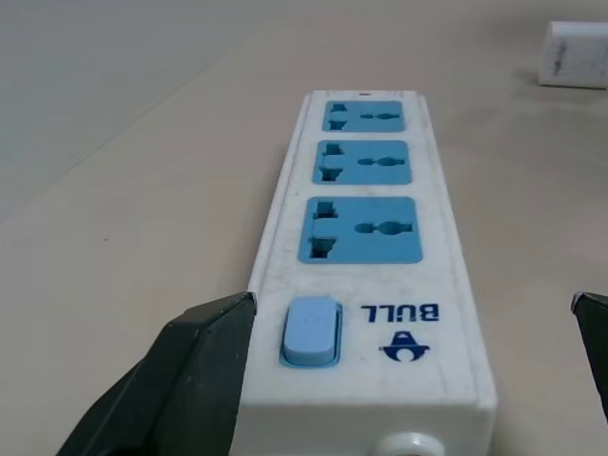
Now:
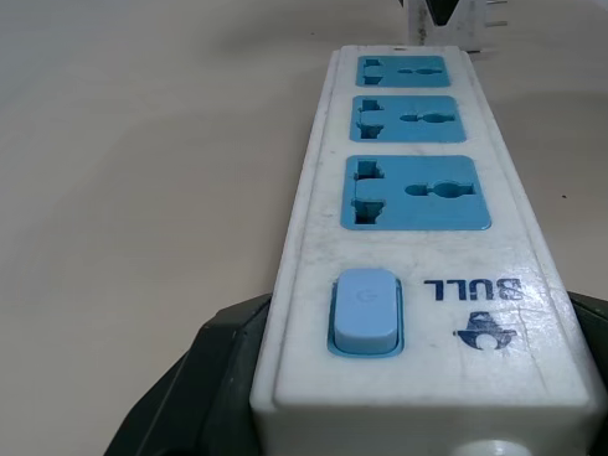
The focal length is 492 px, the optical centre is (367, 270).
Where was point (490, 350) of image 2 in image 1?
moved
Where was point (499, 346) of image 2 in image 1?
moved
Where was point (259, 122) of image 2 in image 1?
hidden
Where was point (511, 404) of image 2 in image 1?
moved
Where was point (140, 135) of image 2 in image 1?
hidden
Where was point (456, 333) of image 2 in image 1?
moved
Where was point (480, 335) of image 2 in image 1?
moved
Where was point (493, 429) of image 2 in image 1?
moved
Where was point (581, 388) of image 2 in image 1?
moved
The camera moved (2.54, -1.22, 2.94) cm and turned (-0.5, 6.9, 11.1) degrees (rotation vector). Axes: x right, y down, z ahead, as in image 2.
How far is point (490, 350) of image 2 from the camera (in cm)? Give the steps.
Match in image 1: it moved, so can't triangulate
Depth by eye ~ 7.9 cm
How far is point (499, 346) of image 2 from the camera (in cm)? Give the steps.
Match in image 1: it moved, so can't triangulate
Depth by eye ~ 8.0 cm
